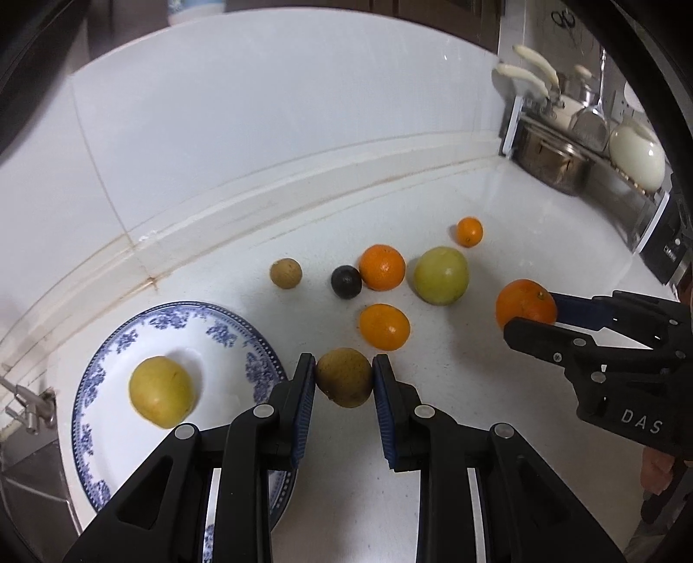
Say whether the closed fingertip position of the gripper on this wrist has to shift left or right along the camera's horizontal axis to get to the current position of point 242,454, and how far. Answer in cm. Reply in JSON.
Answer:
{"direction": "left", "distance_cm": 2.7}

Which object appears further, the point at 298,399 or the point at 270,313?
the point at 270,313

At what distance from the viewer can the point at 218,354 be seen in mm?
183

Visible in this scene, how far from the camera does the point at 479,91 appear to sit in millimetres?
340

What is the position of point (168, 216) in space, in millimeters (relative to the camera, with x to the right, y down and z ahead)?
(-181, -81, 224)

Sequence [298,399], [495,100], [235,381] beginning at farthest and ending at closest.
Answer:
[495,100], [235,381], [298,399]

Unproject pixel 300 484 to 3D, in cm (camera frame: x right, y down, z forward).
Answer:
(-2.7, 11.8, 13.3)

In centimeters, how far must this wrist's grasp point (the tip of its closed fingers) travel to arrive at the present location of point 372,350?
7.0

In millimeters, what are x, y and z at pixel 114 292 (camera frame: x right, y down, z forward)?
(-255, -2, 214)

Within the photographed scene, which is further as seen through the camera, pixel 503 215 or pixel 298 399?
pixel 503 215

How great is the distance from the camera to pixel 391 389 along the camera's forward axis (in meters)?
0.093

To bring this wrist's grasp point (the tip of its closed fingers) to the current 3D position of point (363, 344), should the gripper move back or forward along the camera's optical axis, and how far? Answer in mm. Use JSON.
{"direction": "forward", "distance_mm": 69}

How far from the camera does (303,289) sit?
9.20 inches

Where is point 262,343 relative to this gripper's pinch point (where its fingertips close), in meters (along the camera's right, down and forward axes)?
(-0.058, 0.001, 0.053)

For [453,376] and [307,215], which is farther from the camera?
[307,215]

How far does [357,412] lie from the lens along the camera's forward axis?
16.5 centimetres

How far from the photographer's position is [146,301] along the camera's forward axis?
0.224 metres

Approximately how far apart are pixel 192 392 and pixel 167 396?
0.022 meters

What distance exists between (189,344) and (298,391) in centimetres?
14.6

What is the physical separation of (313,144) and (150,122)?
7.29 inches

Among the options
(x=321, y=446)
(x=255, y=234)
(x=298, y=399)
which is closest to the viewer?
(x=298, y=399)

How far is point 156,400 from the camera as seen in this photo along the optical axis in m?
0.125

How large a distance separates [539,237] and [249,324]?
14.70 inches

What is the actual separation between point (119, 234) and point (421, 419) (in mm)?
299

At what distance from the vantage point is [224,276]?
0.801ft

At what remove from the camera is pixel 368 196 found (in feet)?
1.093

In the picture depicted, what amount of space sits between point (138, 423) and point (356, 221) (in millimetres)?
296
